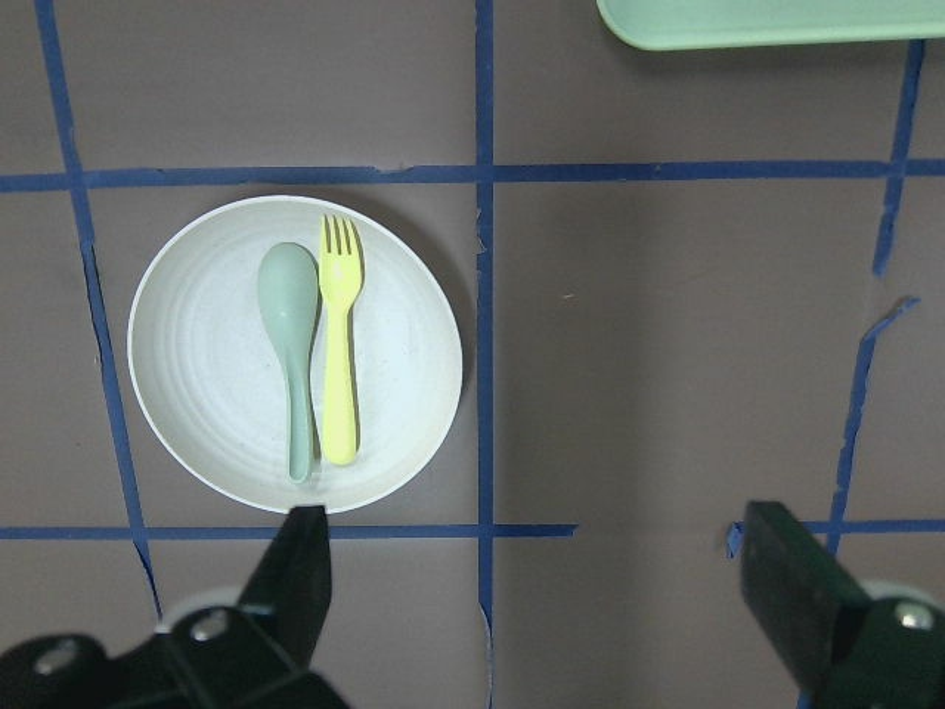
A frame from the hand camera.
To center on the plate at (x=201, y=358), the arm must translate left.
The remaining forward travel before the fingers are even with the plate at (x=201, y=358) is 27.0 cm.
